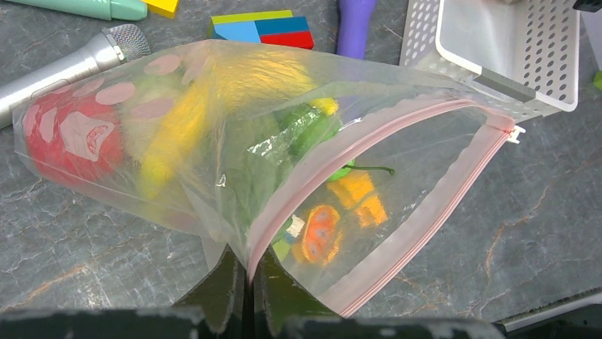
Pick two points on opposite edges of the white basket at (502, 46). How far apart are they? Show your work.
Physical size ≈ 22.2 cm
Edge pixels: (400, 60), (578, 60)
Size in pixels = 578 − 400 = 178 px
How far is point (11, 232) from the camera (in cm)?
32.9
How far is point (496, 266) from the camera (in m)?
0.466
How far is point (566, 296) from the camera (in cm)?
48.9
